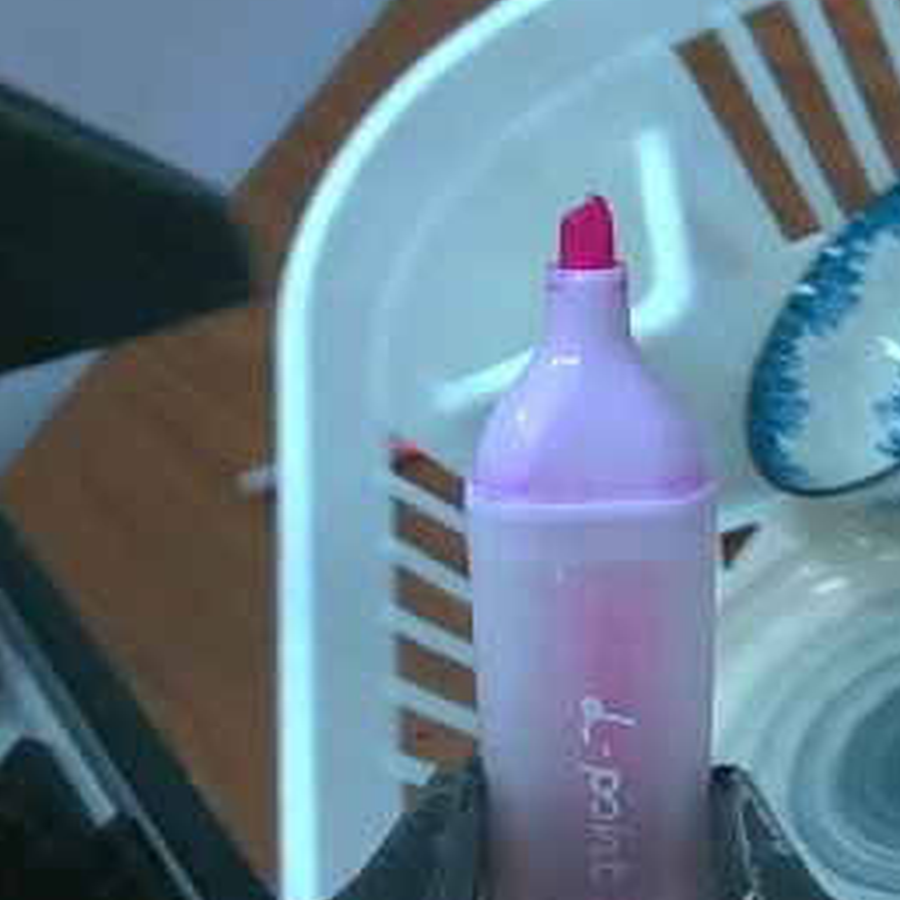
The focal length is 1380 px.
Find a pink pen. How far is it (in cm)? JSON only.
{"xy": [590, 485], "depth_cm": 12.0}
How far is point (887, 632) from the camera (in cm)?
40.7
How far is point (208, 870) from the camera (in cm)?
56.0
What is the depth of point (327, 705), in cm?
35.0
